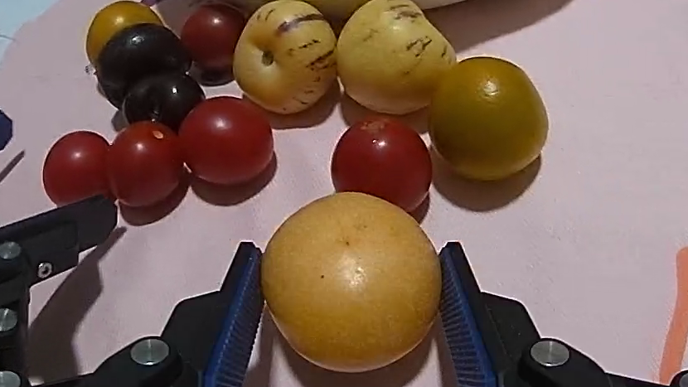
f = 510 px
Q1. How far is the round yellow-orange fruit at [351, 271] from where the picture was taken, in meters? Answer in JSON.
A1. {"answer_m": 0.103}

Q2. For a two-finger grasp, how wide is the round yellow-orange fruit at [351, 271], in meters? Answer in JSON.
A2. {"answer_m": 0.039}

